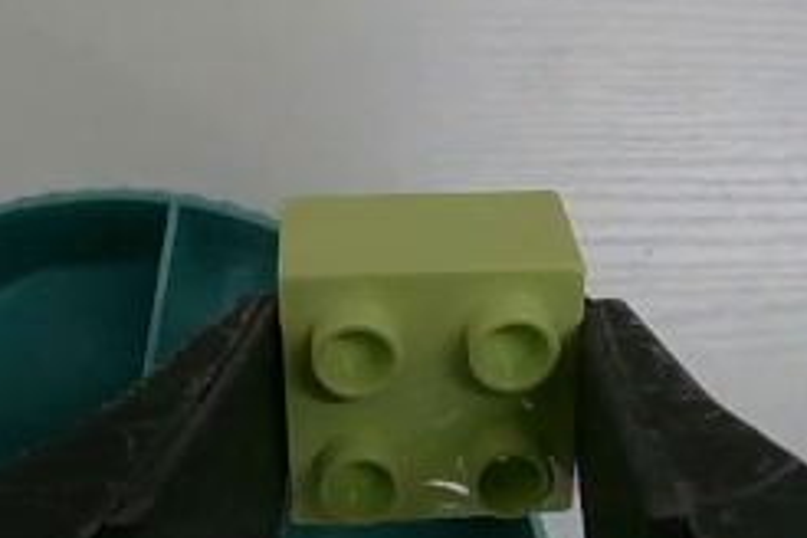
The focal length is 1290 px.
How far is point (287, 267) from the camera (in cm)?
13.2
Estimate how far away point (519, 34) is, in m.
0.32
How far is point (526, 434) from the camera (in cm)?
13.8
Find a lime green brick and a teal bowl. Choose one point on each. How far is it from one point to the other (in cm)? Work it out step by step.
Lime green brick: pixel (428, 306), depth ~ 13.1 cm
Teal bowl: pixel (14, 316), depth ~ 27.8 cm
Gap across the image ~ 9.7 cm
Depth gap = 27.8 - 13.1 = 14.7 cm
Distance = sqrt(gap across the image**2 + depth gap**2) = sqrt(9.7**2 + 14.7**2) = 17.6 cm
